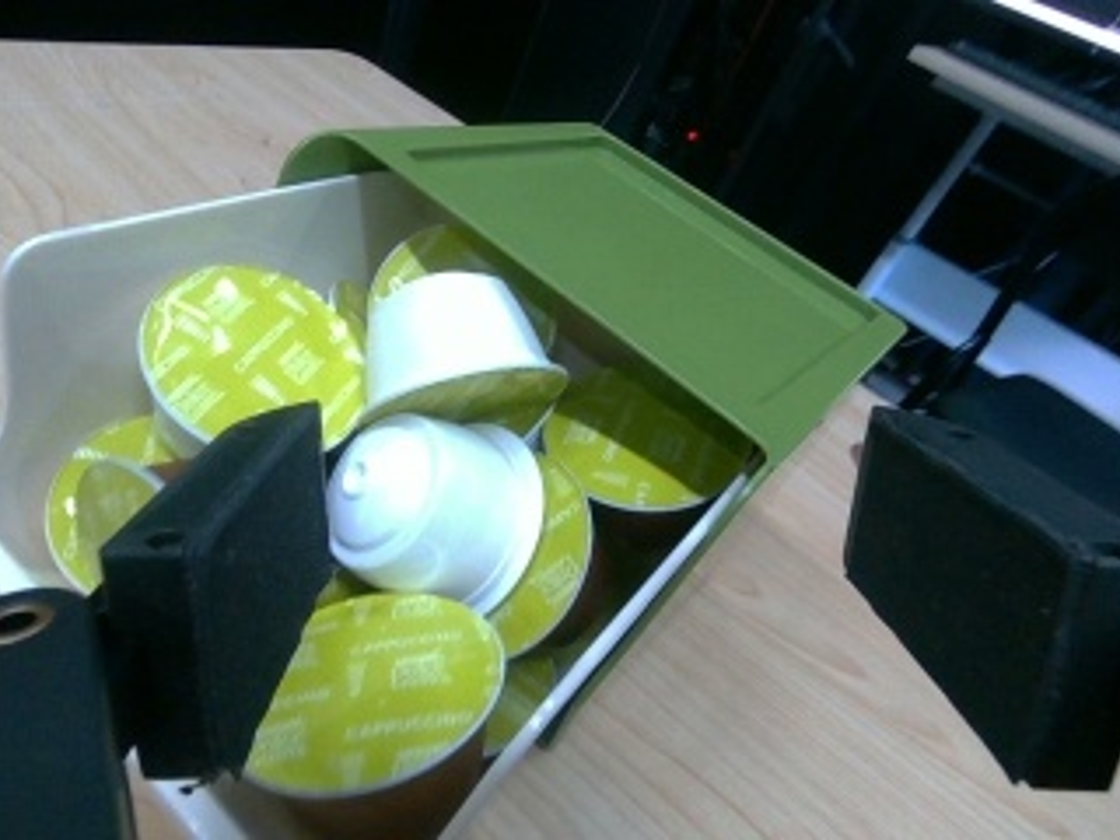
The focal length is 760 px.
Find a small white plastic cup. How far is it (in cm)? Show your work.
Location: (435, 481)
Edge pixels: (415, 588), (454, 425)
Size in pixels = √((454 − 415)² + (588 − 425)²) = 168 px
Actual size ≈ 3.7 cm
Distance from the camera = focal length × actual size / size in pixels = 760 × 3.7 / 168 = 16.7 cm
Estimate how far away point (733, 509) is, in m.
0.152
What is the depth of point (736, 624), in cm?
30.0
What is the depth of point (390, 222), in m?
0.226
